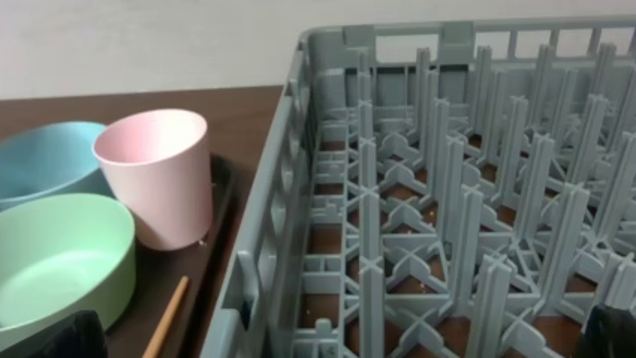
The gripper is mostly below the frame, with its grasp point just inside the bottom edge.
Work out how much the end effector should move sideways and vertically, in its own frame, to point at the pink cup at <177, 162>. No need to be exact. Left by 0.10 metres and down by 0.05 metres
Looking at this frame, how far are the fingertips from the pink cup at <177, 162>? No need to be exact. 0.24 metres
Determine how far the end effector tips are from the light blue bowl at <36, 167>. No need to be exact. 0.42 metres
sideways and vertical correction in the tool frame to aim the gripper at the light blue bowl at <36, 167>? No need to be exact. Left by 0.26 metres and down by 0.10 metres
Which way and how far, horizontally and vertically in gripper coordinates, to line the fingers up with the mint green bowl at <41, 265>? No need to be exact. Left by 0.21 metres and down by 0.13 metres
